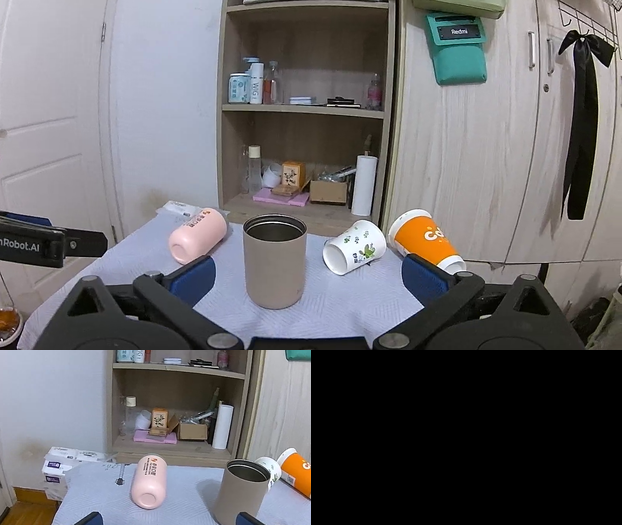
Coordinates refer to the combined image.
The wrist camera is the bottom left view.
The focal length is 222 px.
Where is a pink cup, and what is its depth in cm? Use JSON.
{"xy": [150, 480], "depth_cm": 36.8}
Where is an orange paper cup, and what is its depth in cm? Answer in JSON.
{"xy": [301, 474], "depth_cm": 45.4}
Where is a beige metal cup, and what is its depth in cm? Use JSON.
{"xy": [243, 496], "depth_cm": 31.5}
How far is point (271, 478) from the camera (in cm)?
43.3
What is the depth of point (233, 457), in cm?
83.2
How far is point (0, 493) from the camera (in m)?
1.154
